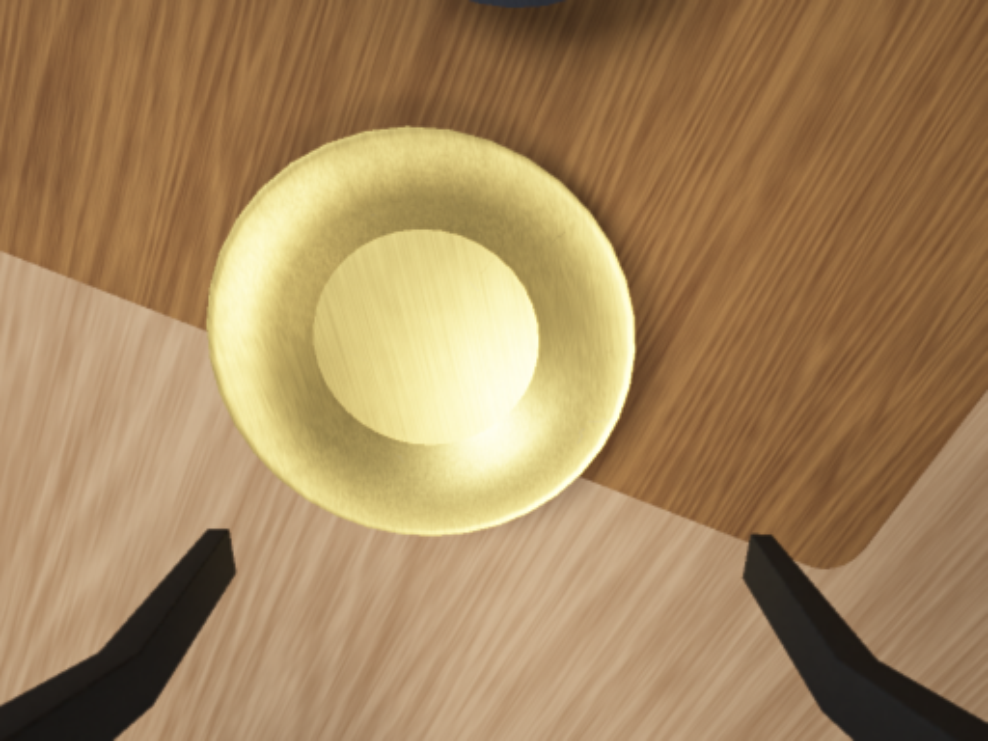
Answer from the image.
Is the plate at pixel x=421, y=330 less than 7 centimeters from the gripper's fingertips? No
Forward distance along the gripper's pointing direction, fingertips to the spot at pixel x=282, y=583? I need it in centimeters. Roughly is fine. The spot at pixel x=282, y=583 is 14 centimeters ahead.
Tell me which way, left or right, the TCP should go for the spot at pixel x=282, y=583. Looks like left.
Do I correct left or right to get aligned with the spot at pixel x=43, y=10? For the spot at pixel x=43, y=10, it's left.
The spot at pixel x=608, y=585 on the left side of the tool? No
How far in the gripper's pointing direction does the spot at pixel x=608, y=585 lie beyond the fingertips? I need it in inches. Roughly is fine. 5 inches ahead.
